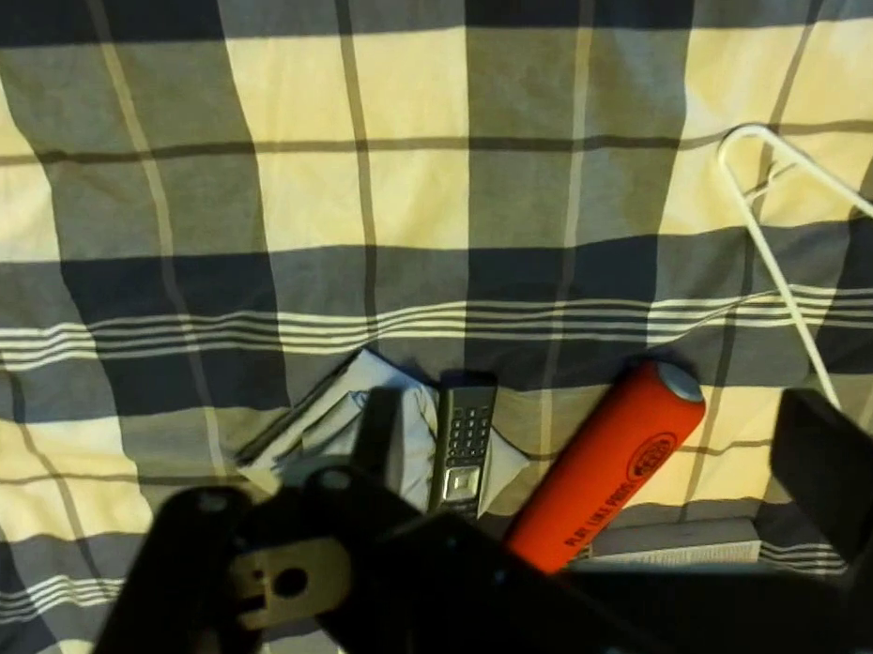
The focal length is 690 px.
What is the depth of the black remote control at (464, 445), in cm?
63.8
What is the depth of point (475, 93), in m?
0.47
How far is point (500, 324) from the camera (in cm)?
57.9
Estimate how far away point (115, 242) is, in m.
0.53
